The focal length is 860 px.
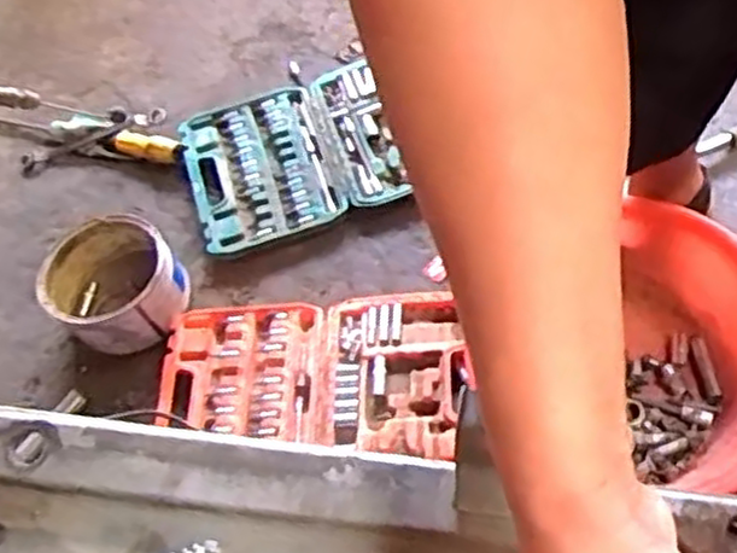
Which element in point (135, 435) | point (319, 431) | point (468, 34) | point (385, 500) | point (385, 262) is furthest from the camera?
point (385, 262)

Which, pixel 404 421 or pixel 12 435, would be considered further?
pixel 404 421

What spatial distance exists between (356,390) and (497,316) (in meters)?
0.738

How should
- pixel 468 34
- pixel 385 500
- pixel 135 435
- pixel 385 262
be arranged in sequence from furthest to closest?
pixel 385 262, pixel 135 435, pixel 385 500, pixel 468 34

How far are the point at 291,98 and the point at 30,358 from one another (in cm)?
50.1

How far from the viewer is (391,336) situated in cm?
107.3

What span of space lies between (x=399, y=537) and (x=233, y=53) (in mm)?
1059

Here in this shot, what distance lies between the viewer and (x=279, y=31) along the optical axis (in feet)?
4.607

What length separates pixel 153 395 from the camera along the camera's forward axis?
108.8 centimetres

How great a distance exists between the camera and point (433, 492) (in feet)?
1.549

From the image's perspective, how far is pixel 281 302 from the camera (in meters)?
1.134

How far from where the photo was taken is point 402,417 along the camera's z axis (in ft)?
3.358

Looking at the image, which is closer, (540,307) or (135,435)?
(540,307)

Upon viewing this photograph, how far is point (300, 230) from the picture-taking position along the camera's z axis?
3.892ft

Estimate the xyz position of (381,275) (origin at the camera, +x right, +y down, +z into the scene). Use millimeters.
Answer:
(20, -1, 1135)

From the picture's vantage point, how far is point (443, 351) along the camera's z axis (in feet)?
3.466

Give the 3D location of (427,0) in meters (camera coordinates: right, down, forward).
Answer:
(0.021, -0.098, 0.300)

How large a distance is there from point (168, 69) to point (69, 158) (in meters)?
0.205

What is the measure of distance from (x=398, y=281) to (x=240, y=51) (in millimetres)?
513

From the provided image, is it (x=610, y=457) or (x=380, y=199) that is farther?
(x=380, y=199)

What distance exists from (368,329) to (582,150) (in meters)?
0.784

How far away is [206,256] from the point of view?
3.946 feet

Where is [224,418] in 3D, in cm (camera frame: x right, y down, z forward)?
(-16.6, 16.8, 105.8)
